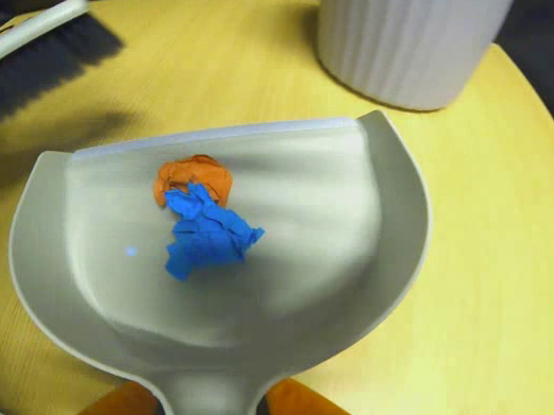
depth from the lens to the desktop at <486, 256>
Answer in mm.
About 227 mm from the camera.
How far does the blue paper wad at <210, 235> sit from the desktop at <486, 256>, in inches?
About 8.2 in, straight-line.
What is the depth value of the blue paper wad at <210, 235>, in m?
It's 0.171 m away.
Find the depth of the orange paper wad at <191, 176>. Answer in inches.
I'd estimate 7.1 in.
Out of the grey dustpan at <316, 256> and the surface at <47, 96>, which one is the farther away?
The surface at <47, 96> is farther.
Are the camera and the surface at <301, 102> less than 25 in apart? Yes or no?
yes
